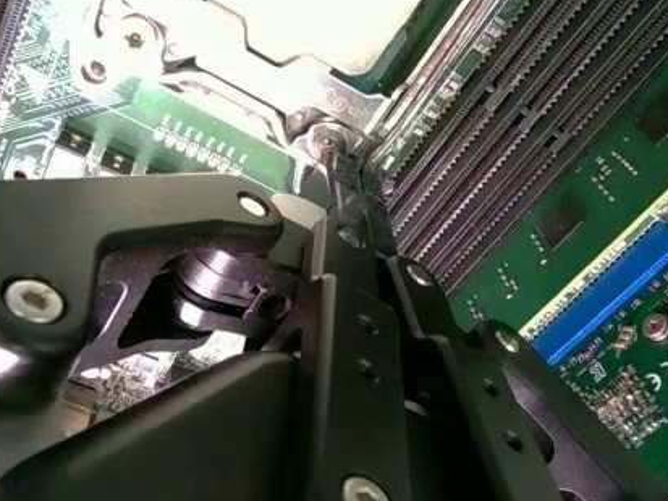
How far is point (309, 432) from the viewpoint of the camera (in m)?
0.074

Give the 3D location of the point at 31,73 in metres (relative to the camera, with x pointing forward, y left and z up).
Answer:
(0.133, 0.064, 0.038)

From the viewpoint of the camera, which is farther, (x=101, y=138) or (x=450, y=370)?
(x=101, y=138)

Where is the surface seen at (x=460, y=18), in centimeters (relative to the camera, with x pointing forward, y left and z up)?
(13.6, -2.5, 4.7)

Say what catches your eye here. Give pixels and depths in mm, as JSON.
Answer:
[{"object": "cpu cover", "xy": [194, 12], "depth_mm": 125}, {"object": "blue card connector", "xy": [612, 291], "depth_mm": 176}]

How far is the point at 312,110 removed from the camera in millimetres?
140

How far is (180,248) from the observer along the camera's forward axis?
0.332 ft

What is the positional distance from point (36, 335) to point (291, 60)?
0.280 feet

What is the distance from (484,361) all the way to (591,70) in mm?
76

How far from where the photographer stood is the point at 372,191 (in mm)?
144

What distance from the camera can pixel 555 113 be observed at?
0.149 m

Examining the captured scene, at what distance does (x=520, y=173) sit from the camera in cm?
15.7

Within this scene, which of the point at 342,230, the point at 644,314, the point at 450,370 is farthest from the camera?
the point at 644,314

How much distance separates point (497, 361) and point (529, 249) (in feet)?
0.154

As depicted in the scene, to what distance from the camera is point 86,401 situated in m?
0.181

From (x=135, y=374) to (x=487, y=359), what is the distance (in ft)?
0.373

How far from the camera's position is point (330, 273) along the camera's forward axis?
110 millimetres

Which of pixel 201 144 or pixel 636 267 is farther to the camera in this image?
pixel 636 267
